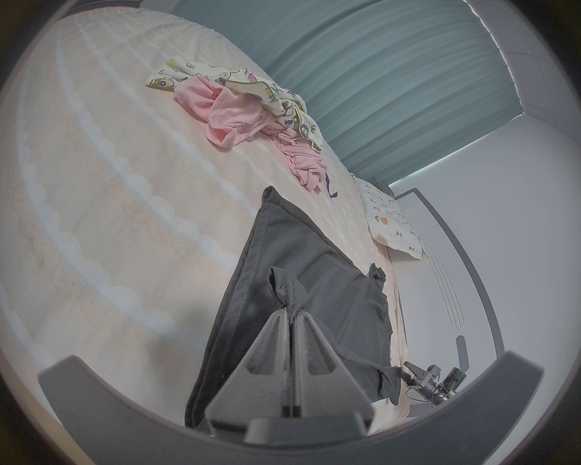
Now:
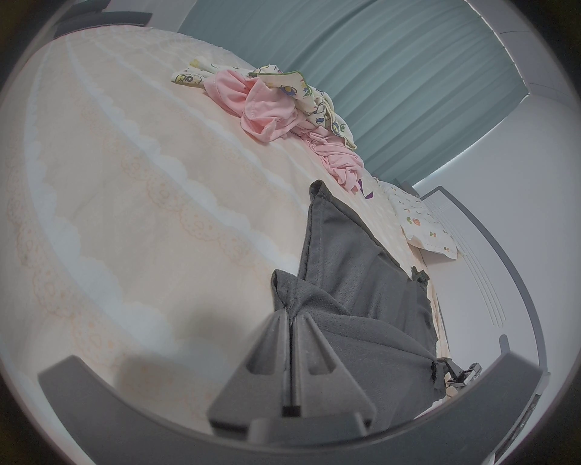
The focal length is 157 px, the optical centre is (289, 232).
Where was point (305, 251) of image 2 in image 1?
[245, 250]
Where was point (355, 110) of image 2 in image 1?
[341, 105]
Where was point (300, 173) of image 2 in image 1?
[256, 178]
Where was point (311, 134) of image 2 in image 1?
[280, 135]
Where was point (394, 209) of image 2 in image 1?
[365, 207]
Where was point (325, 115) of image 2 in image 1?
[294, 118]
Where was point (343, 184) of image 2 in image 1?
[305, 185]
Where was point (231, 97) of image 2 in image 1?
[198, 104]
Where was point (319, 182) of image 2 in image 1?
[270, 188]
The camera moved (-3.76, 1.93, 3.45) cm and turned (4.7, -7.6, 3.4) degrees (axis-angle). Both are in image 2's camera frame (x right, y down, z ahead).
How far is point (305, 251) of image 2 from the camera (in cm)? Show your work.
Same point in image 1: (245, 250)
Lens distortion: small
Without the rotation = (245, 250) rotated by (-4.7, 7.6, -3.4) degrees = (268, 264)
Disparity in x = 268 - 305 = -37 px
Pixels from centre = 268 - 289 = -21 px
Depth = (focal length · move right - pixels from centre · move ahead) / disparity = (157 · (-3.76) - (-21) · 3.45) / (-37) = (-590.32 - (-72.45)) / (-37) = -517.87 / (-37) = 14.0 cm
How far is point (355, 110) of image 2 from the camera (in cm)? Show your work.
Same point in image 1: (341, 105)
Lens distortion: too large to triangulate
Depth by eye ≈ 108.2 cm
